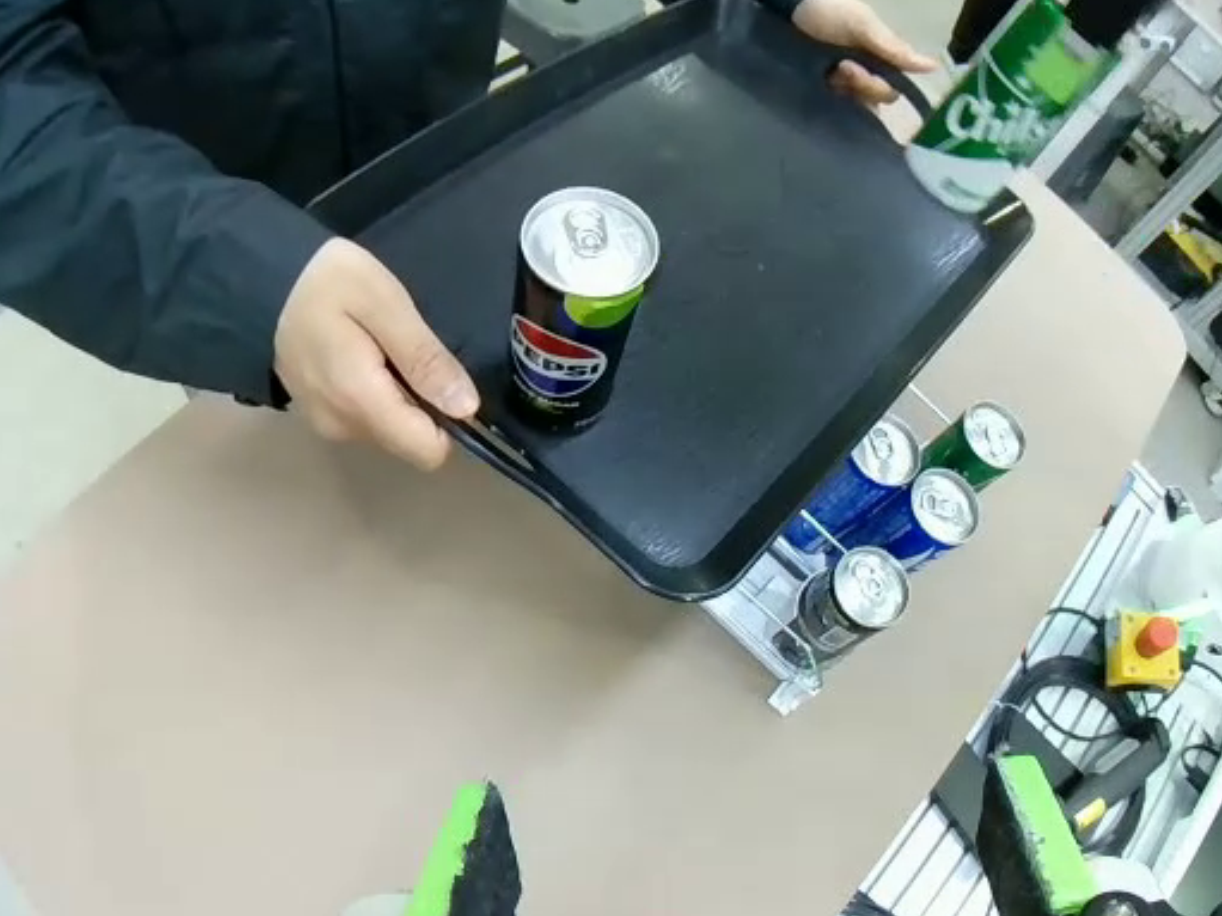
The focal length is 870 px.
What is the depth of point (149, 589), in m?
0.519
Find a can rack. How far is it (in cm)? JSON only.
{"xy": [759, 611], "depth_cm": 62.4}
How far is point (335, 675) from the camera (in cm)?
53.8
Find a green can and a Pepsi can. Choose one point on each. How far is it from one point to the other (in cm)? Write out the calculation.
Green can: at (981, 446), depth ≈ 55.9 cm
Pepsi can: at (589, 252), depth ≈ 33.0 cm
Gap across the image ≈ 24.4 cm
Depth gap = 55.9 - 33.0 = 22.9 cm
Distance = √(gap across the image² + depth gap²) = √(24.4² + 22.9²) = 33.5 cm
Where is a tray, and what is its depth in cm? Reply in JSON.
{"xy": [811, 283], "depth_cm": 49.0}
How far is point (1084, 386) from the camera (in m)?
0.810
